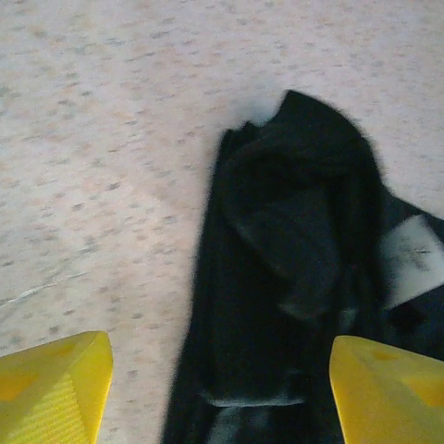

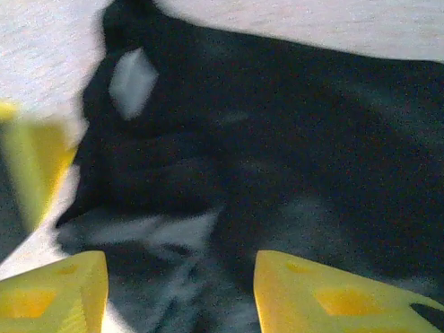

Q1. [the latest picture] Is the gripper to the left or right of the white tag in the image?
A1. right

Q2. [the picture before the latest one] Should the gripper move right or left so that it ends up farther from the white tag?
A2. left

